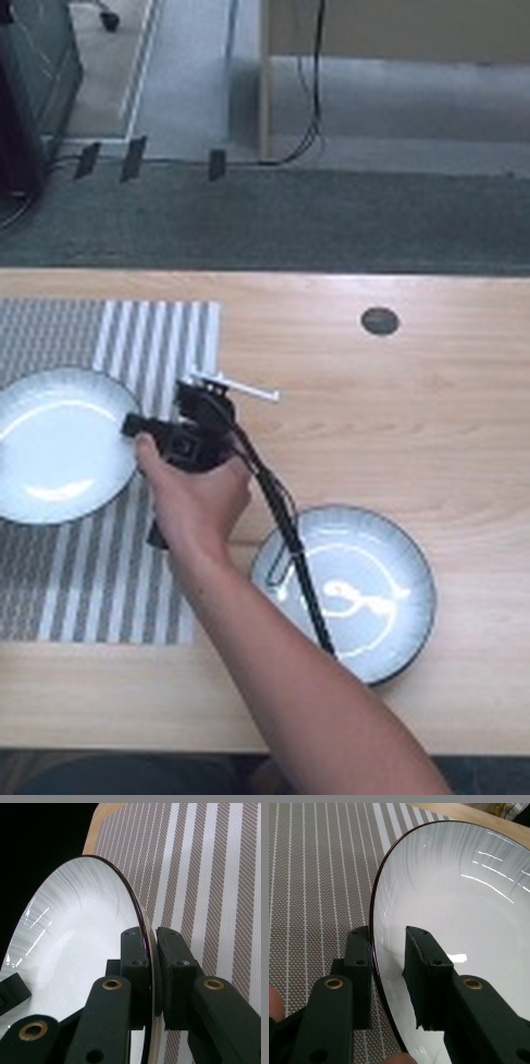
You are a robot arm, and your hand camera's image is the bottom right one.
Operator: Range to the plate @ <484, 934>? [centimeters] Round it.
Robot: 18 centimeters
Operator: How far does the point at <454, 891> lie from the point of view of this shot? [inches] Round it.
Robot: 7 inches
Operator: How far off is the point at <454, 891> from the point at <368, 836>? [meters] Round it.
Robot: 0.14 meters
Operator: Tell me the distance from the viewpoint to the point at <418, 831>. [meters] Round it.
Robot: 0.15 meters
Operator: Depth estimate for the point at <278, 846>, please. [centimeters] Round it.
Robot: 20 centimeters
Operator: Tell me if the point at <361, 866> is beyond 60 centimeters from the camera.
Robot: No
